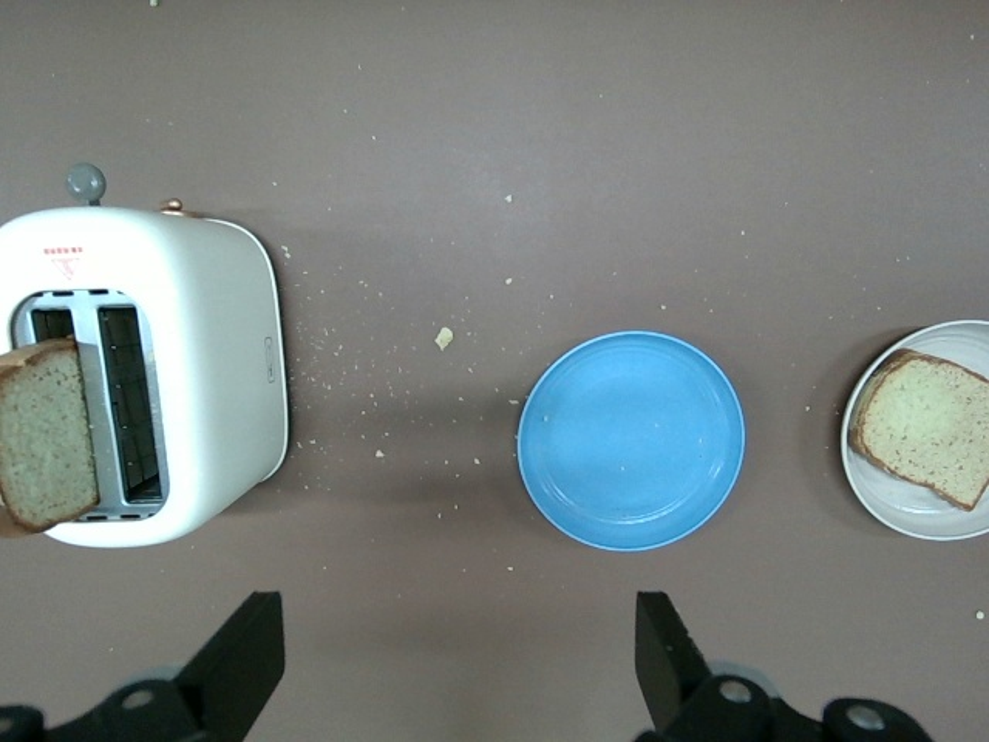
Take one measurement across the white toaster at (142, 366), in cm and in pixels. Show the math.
True size ≈ 21.3 cm
Opposite edges: (127, 209), (160, 541)
Size in the image = √((160 − 127)² + (541 − 209)²) = 334 px
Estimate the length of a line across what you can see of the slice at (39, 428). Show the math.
True size ≈ 10.5 cm
Opposite edges: (28, 347), (53, 525)
Size in the image = √((53 − 28)² + (525 − 347)²) = 180 px
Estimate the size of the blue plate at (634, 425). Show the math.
True size ≈ 19.8 cm
Opposite edges: (518, 440), (744, 440)
Size in the image = 744 − 518 = 226 px
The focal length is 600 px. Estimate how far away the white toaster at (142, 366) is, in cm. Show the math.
Depth = focal length × true size / size in the image = 600 × 21.3 / 334 = 38.3 cm
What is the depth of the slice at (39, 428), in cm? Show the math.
Depth = focal length × true size / size in the image = 600 × 10.5 / 180 = 35.0 cm
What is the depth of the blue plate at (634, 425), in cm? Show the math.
Depth = focal length × true size / size in the image = 600 × 19.8 / 226 = 52.6 cm
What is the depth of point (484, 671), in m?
0.585
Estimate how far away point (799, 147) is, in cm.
50.4
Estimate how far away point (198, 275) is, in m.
0.389
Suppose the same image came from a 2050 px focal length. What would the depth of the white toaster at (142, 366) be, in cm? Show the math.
Depth = focal length × true size / size in the image = 2050 × 21.3 / 334 = 130.7 cm
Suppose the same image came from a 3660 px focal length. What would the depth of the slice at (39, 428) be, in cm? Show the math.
Depth = focal length × true size / size in the image = 3660 × 10.5 / 180 = 213.5 cm
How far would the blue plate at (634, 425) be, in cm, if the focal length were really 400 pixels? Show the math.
Depth = focal length × true size / size in the image = 400 × 19.8 / 226 = 35.0 cm
